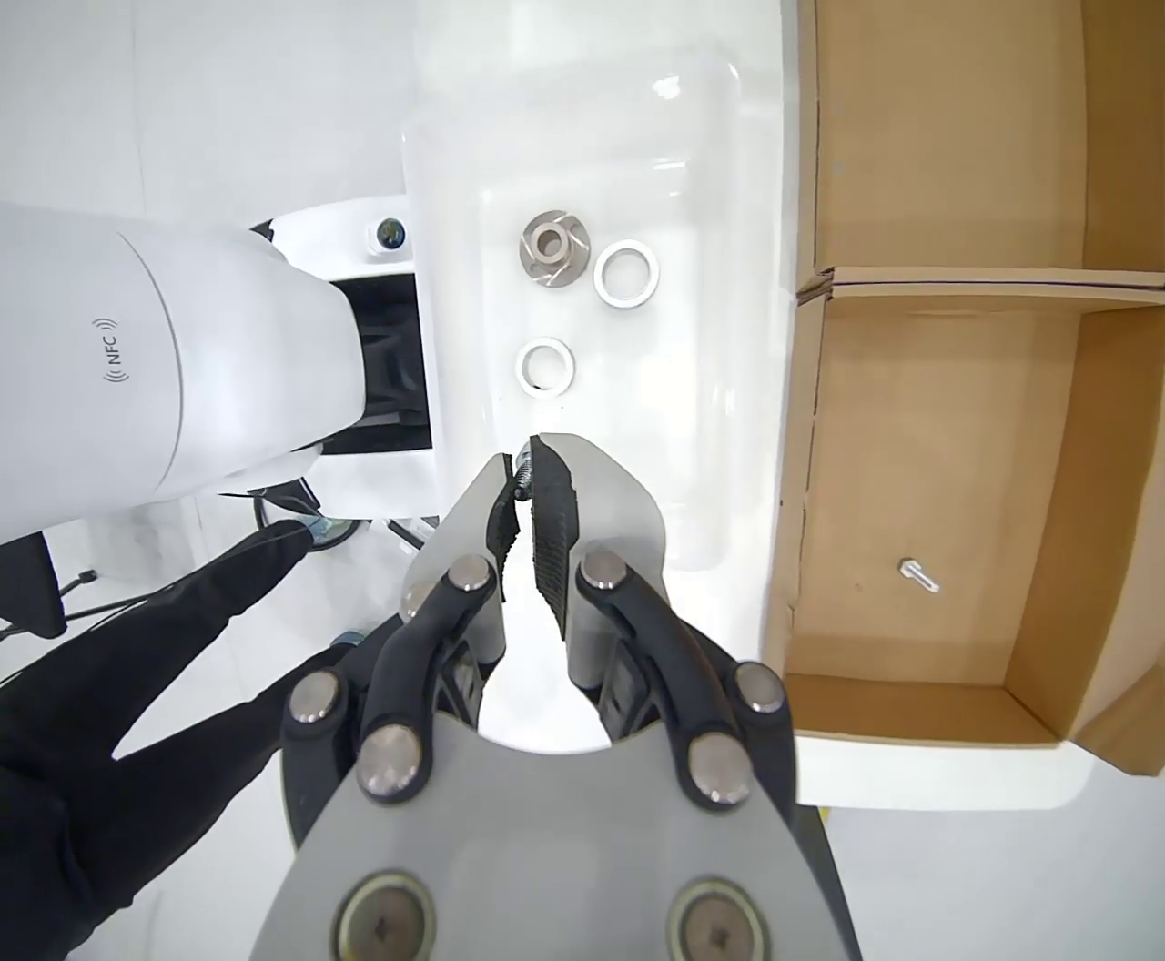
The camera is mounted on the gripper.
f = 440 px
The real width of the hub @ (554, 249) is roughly 0.055 metres.
